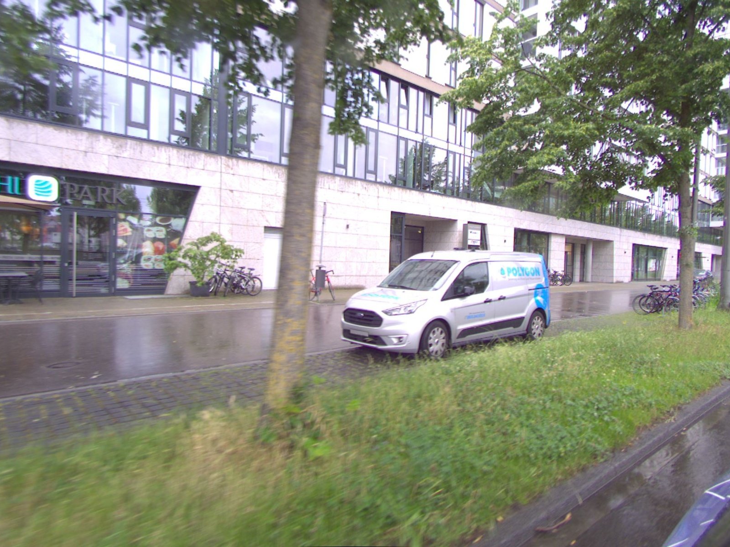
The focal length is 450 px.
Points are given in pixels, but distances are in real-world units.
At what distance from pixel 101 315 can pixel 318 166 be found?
9.40 m

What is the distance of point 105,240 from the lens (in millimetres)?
14016

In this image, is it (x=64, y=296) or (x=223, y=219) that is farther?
(x=223, y=219)

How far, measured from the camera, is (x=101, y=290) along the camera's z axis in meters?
14.0

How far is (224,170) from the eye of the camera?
641 inches

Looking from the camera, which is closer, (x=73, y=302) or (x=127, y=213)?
(x=73, y=302)

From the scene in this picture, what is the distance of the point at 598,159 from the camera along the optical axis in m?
11.0

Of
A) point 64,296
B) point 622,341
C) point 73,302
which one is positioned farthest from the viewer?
point 64,296

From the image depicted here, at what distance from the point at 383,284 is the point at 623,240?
3976cm

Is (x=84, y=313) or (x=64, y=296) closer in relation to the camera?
(x=84, y=313)

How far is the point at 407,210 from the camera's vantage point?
22.6m

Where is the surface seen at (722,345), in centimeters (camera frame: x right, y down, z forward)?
(588, 114, 760)

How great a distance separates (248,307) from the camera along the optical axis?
12.9 meters

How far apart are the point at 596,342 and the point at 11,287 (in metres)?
14.4

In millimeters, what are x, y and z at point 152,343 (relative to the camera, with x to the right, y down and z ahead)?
(-3724, 1178, 7879)

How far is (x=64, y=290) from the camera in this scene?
13.4 metres

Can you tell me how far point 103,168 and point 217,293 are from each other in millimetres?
5202

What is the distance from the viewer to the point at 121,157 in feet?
46.1

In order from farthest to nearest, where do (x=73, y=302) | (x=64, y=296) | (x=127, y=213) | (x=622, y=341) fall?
(x=127, y=213) → (x=64, y=296) → (x=73, y=302) → (x=622, y=341)

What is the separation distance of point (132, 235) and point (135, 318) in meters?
5.30

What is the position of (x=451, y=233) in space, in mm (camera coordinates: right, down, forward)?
(4891, -2201, 25636)

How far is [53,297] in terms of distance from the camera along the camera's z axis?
43.1 ft

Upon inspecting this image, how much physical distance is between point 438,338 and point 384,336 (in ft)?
2.88
